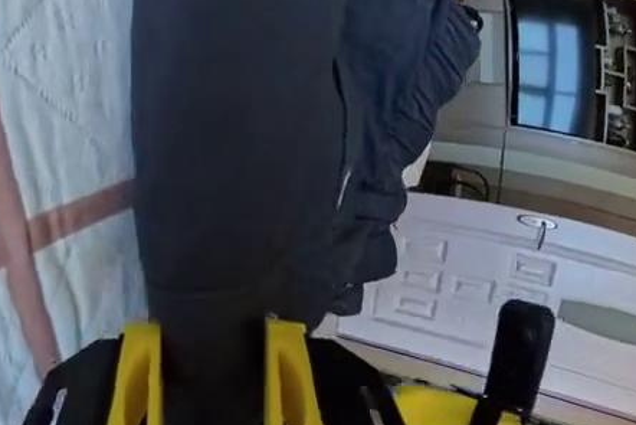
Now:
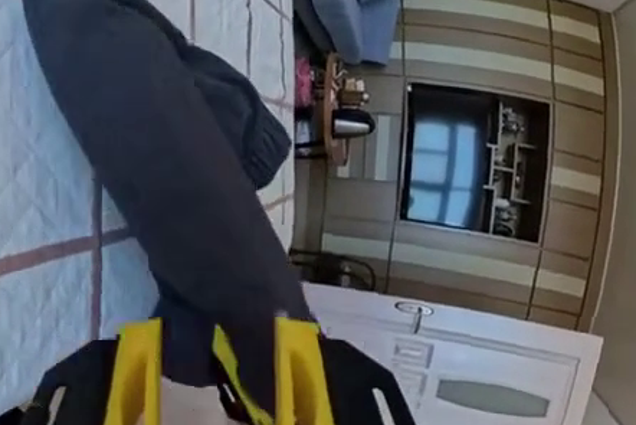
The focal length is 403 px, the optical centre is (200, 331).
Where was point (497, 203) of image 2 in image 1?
[609, 110]
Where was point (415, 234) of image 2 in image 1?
[527, 140]
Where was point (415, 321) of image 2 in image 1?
[538, 236]
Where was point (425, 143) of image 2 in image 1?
[527, 43]
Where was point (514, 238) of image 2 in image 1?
[629, 149]
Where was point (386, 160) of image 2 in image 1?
[491, 61]
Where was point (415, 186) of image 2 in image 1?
[522, 89]
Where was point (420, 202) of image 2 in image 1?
[527, 106]
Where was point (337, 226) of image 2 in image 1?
[444, 132]
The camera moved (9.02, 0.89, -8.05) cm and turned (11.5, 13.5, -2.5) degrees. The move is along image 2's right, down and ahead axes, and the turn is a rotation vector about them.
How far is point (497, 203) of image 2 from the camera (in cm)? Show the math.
Match in image 1: (609, 110)
Lens distortion: too large to triangulate
Depth ≈ 297.0 cm
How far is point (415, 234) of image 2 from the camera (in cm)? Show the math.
Match in image 1: (527, 140)
Lens distortion: too large to triangulate
Depth ≈ 328.9 cm
